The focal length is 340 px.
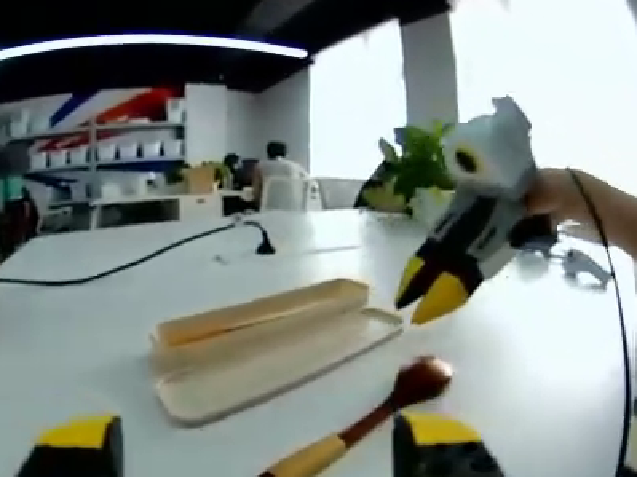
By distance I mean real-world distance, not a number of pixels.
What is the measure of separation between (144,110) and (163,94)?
1.271 ft

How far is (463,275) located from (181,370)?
0.227 metres

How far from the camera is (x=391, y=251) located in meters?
0.692

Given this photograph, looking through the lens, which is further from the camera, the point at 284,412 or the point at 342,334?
the point at 342,334

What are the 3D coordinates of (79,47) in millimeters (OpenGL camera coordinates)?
(-2910, 2639, -2974)

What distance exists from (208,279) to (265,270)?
0.312 ft

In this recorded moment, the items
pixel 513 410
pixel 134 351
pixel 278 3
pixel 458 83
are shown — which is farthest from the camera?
pixel 278 3

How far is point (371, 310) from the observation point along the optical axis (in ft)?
1.158

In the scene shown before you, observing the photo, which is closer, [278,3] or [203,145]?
[278,3]

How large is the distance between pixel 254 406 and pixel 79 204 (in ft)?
15.608

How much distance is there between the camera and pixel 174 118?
4.406 metres

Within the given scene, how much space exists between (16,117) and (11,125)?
133 mm

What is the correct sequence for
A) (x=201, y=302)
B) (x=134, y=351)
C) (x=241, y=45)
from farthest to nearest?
(x=241, y=45), (x=201, y=302), (x=134, y=351)

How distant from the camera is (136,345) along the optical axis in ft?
0.822

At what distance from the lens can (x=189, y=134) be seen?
15.132 ft

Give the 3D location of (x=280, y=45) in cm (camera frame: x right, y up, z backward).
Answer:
(-37.0, 240.2, -363.2)

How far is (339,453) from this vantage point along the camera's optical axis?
0.152m

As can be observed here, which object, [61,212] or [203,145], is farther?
[203,145]

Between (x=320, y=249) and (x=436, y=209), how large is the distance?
0.457 metres

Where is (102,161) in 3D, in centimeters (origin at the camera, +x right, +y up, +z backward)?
(-293.4, 115.7, -387.4)

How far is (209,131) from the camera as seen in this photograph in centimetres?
477.8

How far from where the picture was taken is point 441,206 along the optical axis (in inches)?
36.66

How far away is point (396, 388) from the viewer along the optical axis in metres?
0.209
